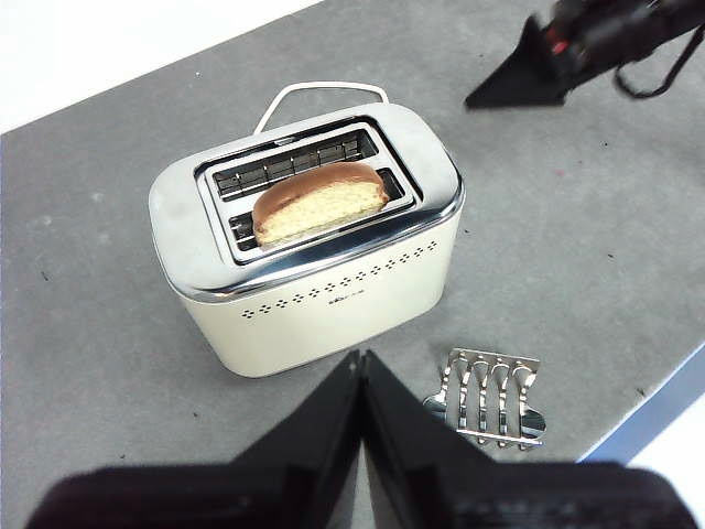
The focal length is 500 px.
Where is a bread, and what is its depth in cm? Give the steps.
Pixel: (324, 197)
Edges: (253, 219), (381, 179)
Apparent size = sqrt((381 - 253)**2 + (219 - 179)**2) = 134 px
Physical size ~ 10.1 cm
Depth = focal length * physical size / apparent size = 500 * 10.1 / 134 = 37.7 cm
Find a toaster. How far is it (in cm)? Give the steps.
Pixel: (278, 308)
Edges: (189, 311), (440, 142)
Apparent size = sqrt((440 - 189)**2 + (311 - 142)**2) = 303 px
Physical size ~ 24.6 cm
Depth = focal length * physical size / apparent size = 500 * 24.6 / 303 = 40.6 cm
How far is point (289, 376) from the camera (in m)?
0.51
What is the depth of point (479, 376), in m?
0.50
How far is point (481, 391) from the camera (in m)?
0.49
